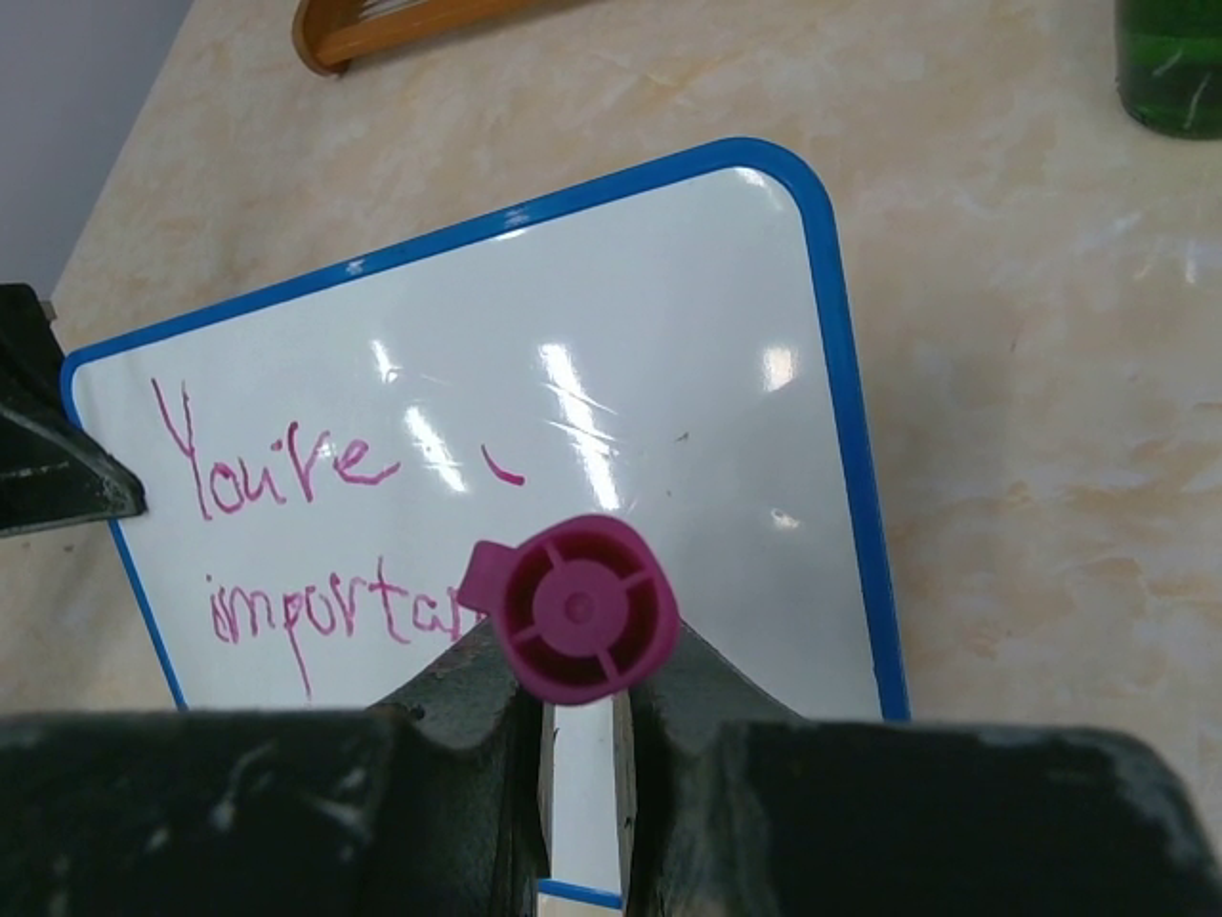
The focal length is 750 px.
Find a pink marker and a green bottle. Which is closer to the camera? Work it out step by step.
Pink marker: pixel (579, 602), depth ≈ 7.4 cm
Green bottle: pixel (1169, 39), depth ≈ 22.6 cm
Comparison: 7.4 < 22.6
Closer to the camera: pink marker
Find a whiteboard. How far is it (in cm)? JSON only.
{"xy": [621, 344], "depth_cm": 18.1}
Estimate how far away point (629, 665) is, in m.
0.075
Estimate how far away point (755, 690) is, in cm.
9.0
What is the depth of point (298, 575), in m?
0.262
